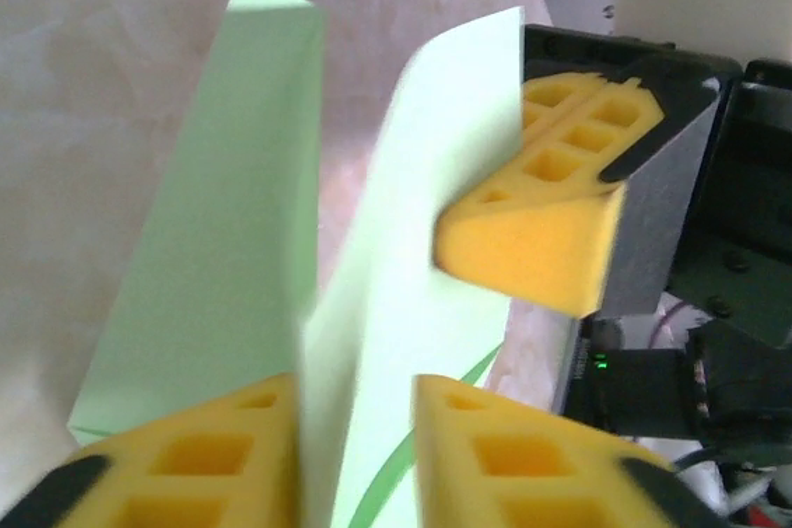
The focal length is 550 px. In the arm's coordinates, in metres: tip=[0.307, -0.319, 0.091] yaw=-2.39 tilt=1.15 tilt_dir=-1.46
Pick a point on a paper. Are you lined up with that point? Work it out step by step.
Paper: at (392, 321)
Where the gripper would land if lowered vertically: (165, 402)
Offset right in the image ≈ 0.014 m
Offset up in the image ≈ 0.015 m
Image right, in the arm's axes = (cos(yaw), sin(yaw)) = (cos(-2.39), sin(-2.39)) = (-0.731, -0.683)
Image up, in the arm's axes = (-sin(yaw), cos(yaw)) = (0.683, -0.731)
Move = offset right × image right + offset up × image up = 0.014 × (-0.731, -0.683) + 0.015 × (0.683, -0.731) = (0.000, -0.021) m
Goal = tip + move = (0.307, -0.319) + (0.000, -0.021) = (0.307, -0.340) m
Distance to move = √(0.000² + (-0.021)²) = 0.021 m
Lined up (within 0.02 m)? 0.021 ≥ 0.02, so no
